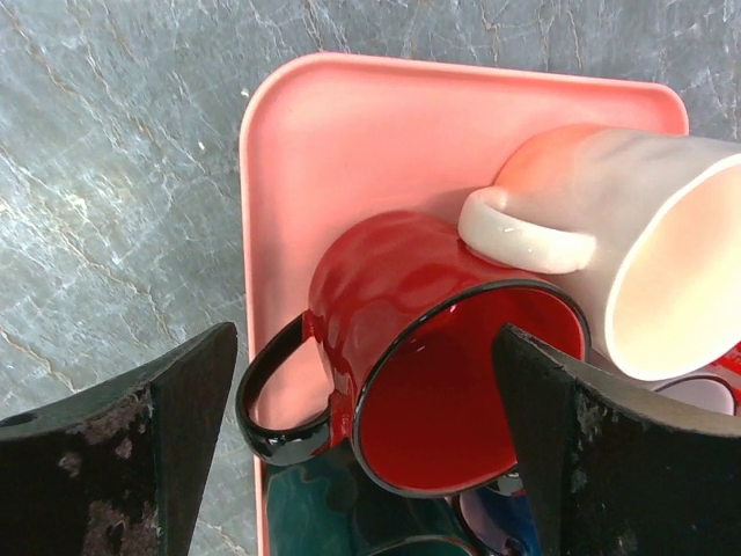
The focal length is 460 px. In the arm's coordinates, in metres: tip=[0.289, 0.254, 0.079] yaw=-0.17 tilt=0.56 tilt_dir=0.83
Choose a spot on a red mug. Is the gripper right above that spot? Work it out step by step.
Red mug: at (405, 315)
Going straight down, the gripper lands at: (351, 317)
Offset right in the picture ≈ 0.008 m
Offset up in the picture ≈ 0.015 m
Picture right, in the arm's axes = (cos(yaw), sin(yaw)) = (cos(-0.17), sin(-0.17)) = (0.986, -0.169)
Picture up, in the arm's axes = (-sin(yaw), cos(yaw)) = (0.169, 0.986)
Move = offset right × picture right + offset up × picture up = 0.008 × (0.986, -0.169) + 0.015 × (0.169, 0.986) = (0.010, 0.013) m
Target = tip + move = (0.289, 0.254) + (0.010, 0.013) = (0.299, 0.267) m
Distance to move = √(0.010² + 0.013²) = 0.016 m
Lined up (within 0.02 m)? 0.016 < 0.02, so yes
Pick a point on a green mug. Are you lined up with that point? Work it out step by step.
Green mug: at (328, 509)
Going straight down, the gripper lands at: (351, 317)
Offset right in the picture ≈ -0.012 m
Offset up in the picture ≈ -0.089 m
Picture right, in the arm's axes = (cos(yaw), sin(yaw)) = (cos(-0.17), sin(-0.17)) = (0.986, -0.169)
Picture up, in the arm's axes = (-sin(yaw), cos(yaw)) = (0.169, 0.986)
Move = offset right × picture right + offset up × picture up = -0.012 × (0.986, -0.169) + (-0.089) × (0.169, 0.986) = (-0.027, -0.086) m
Target = tip + move = (0.289, 0.254) + (-0.027, -0.086) = (0.262, 0.168) m
Distance to move = √((-0.027)² + (-0.086)²) = 0.090 m
Lined up (within 0.02 m)? 0.090 ≥ 0.02, so no
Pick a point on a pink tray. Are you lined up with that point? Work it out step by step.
Pink tray: at (351, 138)
Going straight down, the gripper lands at: (351, 317)
Offset right in the picture ≈ 0.017 m
Offset up in the picture ≈ 0.054 m
Picture right, in the arm's axes = (cos(yaw), sin(yaw)) = (cos(-0.17), sin(-0.17)) = (0.986, -0.169)
Picture up, in the arm's axes = (-sin(yaw), cos(yaw)) = (0.169, 0.986)
Move = offset right × picture right + offset up × picture up = 0.017 × (0.986, -0.169) + 0.054 × (0.169, 0.986) = (0.026, 0.050) m
Target = tip + move = (0.289, 0.254) + (0.026, 0.050) = (0.315, 0.304) m
Distance to move = √(0.026² + 0.050²) = 0.056 m
Lined up (within 0.02 m)? 0.056 ≥ 0.02, so no
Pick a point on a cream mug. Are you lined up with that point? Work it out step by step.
Cream mug: at (626, 214)
Going straight down, the gripper lands at: (351, 317)
Offset right in the picture ≈ 0.084 m
Offset up in the picture ≈ 0.037 m
Picture right, in the arm's axes = (cos(yaw), sin(yaw)) = (cos(-0.17), sin(-0.17)) = (0.986, -0.169)
Picture up, in the arm's axes = (-sin(yaw), cos(yaw)) = (0.169, 0.986)
Move = offset right × picture right + offset up × picture up = 0.084 × (0.986, -0.169) + 0.037 × (0.169, 0.986) = (0.089, 0.022) m
Target = tip + move = (0.289, 0.254) + (0.089, 0.022) = (0.378, 0.276) m
Distance to move = √(0.089² + 0.022²) = 0.092 m
Lined up (within 0.02 m)? 0.092 ≥ 0.02, so no
